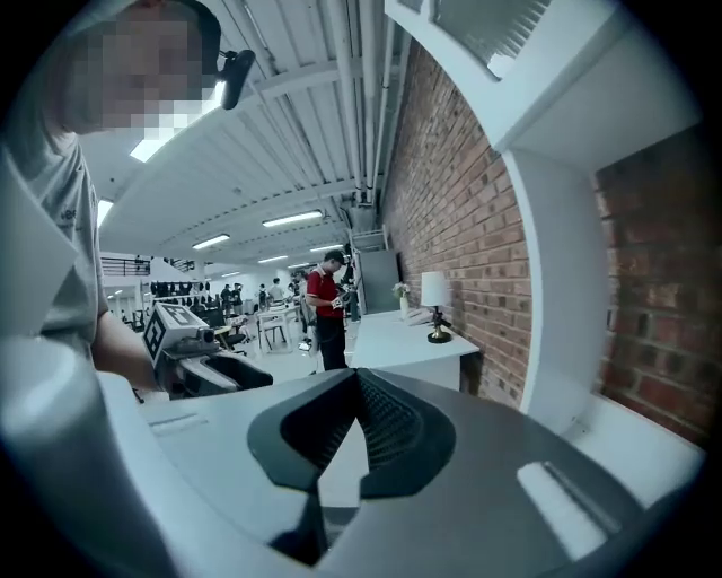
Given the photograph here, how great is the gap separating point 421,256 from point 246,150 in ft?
7.841

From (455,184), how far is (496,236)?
0.370 meters

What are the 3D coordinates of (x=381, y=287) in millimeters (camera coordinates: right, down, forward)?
(288, 13, 2235)

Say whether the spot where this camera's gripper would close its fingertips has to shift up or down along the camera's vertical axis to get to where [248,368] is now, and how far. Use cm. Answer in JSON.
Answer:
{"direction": "down", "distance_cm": 7.2}

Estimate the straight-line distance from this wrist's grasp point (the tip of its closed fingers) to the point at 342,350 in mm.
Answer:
1793

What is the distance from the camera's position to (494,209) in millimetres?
500

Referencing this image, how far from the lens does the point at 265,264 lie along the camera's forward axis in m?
3.954

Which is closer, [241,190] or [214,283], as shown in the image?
[241,190]

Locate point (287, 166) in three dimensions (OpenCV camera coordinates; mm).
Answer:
(-1050, -1727, 2056)

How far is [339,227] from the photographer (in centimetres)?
412.1

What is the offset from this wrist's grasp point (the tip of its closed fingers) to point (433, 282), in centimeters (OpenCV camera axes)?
(38.4, -7.1, 72.5)

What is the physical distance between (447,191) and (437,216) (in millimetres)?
205

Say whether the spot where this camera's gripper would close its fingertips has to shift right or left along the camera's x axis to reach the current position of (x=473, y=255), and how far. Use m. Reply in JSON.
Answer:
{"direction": "right", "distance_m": 0.532}

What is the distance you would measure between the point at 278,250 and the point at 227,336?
2333 mm

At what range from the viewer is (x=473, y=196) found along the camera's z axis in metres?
0.604

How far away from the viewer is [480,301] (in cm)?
69.5

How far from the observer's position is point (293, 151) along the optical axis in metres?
1.799

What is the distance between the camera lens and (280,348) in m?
3.206

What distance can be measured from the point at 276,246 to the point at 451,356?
14.057 feet

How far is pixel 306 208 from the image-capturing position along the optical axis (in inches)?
136.12

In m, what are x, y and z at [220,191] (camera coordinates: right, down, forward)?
(-2.294, -1.563, 2.127)

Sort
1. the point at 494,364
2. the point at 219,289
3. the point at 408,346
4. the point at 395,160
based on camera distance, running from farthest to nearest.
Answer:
the point at 219,289
the point at 395,160
the point at 408,346
the point at 494,364

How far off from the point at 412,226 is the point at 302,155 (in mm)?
1790

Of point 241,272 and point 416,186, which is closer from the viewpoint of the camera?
point 416,186

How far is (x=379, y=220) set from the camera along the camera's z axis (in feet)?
11.671

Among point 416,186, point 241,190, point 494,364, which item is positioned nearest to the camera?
point 494,364
